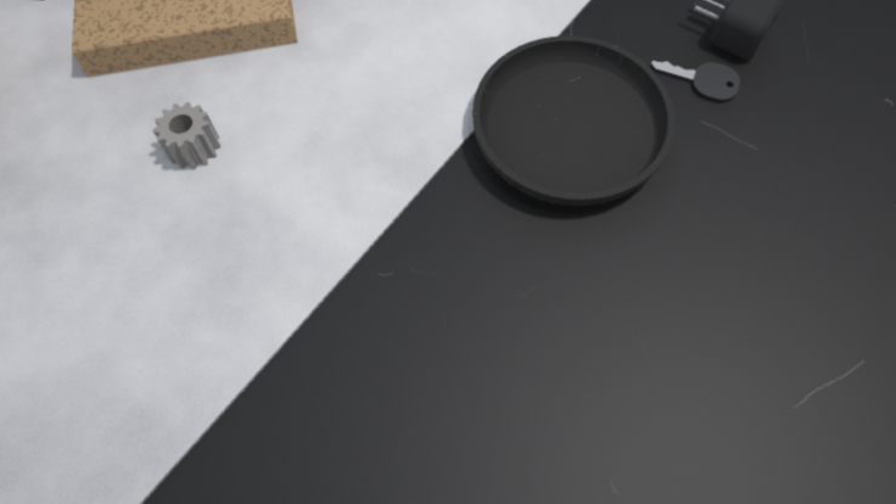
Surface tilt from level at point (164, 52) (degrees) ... 90
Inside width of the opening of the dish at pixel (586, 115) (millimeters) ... 93
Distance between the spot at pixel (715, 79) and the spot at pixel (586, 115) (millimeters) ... 75
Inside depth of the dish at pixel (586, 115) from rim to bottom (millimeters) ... 12
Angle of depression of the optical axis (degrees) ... 64
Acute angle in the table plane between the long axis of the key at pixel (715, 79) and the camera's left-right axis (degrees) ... 23
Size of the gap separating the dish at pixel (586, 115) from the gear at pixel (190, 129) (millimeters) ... 127
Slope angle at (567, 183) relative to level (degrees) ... 0
